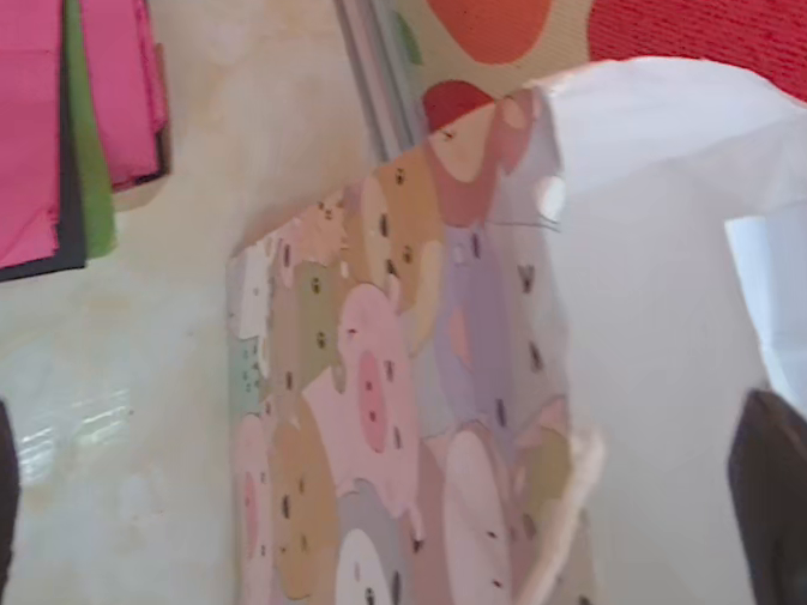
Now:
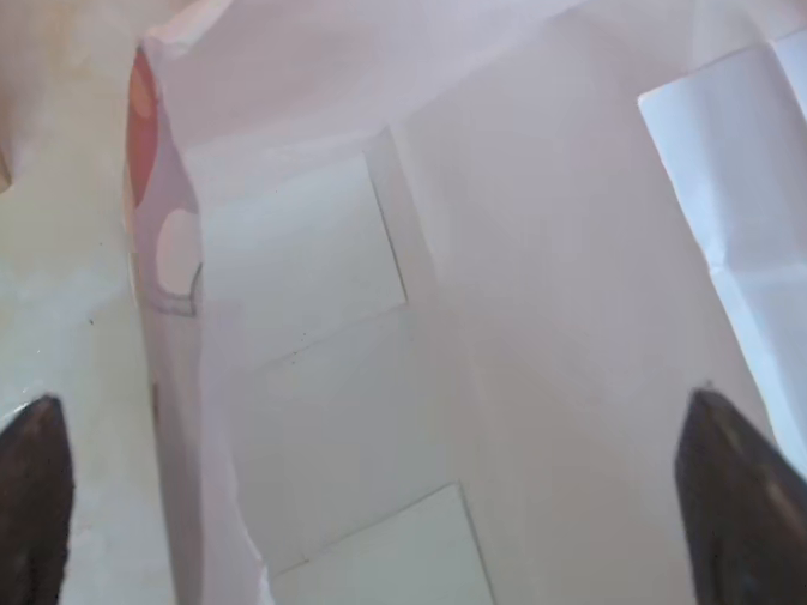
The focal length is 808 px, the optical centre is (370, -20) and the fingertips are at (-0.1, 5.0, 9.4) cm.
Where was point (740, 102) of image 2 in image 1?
[797, 235]
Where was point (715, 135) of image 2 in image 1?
[775, 255]
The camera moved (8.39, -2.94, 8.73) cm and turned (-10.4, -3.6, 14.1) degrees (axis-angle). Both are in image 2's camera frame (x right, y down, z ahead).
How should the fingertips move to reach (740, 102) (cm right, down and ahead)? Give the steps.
In image 1: (797, 235)
Lens distortion: small
Without the rotation = (797, 235) rotated by (10.4, 3.6, -14.1) degrees = (883, -28)
Parallax in x = 883 - 740 = 143 px
Pixels from centre = 883 - 370 = 513 px
Depth = (focal length * move right - pixels from centre * move ahead) / parallax = (808 * 8.39 - 513 * 8.73) / 143 = (6779.12 - 4478.49) / 143 = 2300.63 / 143 = 16.1 cm
Right of the camera = (x - centre x) * depth / focal length = (740 - 370) * 16.1 / 808 = 7.4 cm
Down from the camera = (y - centre y) * depth / focal length = (102 - (-20)) * 16.1 / 808 = 2.4 cm
Offset = (right, down, depth) - fingertips = (7.4, 2.4, 16.1) - (-0.1, 5.0, 9.4) = (7.5, -2.6, 6.7) cm
Between the fingers? no
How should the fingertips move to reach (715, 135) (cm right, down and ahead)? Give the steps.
In image 1: (775, 255)
Lens distortion: small
Without the rotation = (775, 255) rotated by (10.4, 3.6, -14.1) degrees = (863, -4)
Parallax in x = 863 - 715 = 148 px
Pixels from centre = 863 - 370 = 493 px
Depth = (focal length * move right - pixels from centre * move ahead) / parallax = (808 * 8.39 - 493 * 8.73) / 148 = (6779.12 - 4303.89) / 148 = 2475.23 / 148 = 16.7 cm
Right of the camera ≈ 7.2 cm
Down from the camera ≈ 3.0 cm
Offset = (right, down, depth) - fingertips = (7.2, 3.0, 16.7) - (-0.1, 5.0, 9.4) = (7.3, -2.0, 7.3) cm
Between the fingers? no
